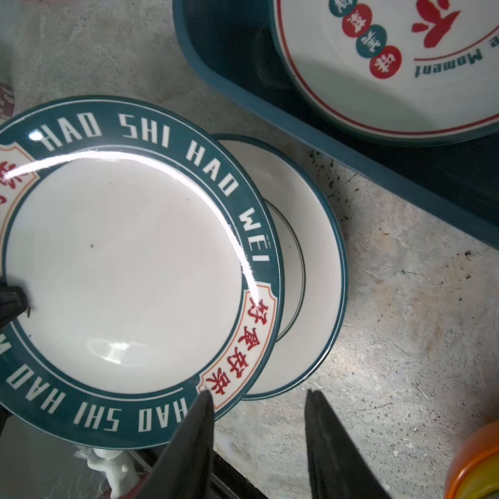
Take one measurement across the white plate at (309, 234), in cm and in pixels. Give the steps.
Real size ≈ 15.7 cm
Opposite edges: (274, 149), (301, 382)
Size in the image = √((301 − 274)² + (382 − 149)²) = 235 px
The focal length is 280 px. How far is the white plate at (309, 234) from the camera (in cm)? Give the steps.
Distance from the camera = focal length × real size ÷ size in the image = 280 × 15.7 ÷ 235 = 18.7 cm
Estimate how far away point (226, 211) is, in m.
0.164
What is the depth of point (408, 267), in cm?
19.9
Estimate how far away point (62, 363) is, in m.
0.190
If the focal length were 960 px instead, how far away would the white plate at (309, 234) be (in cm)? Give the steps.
Distance from the camera = focal length × real size ÷ size in the image = 960 × 15.7 ÷ 235 = 64.1 cm
